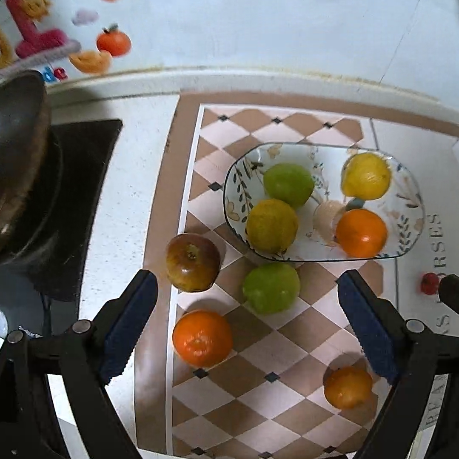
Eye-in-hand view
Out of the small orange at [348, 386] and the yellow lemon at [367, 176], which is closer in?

The small orange

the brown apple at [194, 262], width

5.9 cm

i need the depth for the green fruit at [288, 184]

28.6 cm

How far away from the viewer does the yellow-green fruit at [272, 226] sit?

26.0 cm

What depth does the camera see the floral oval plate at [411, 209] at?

31.6 cm

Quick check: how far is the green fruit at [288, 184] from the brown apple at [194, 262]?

13.1 cm

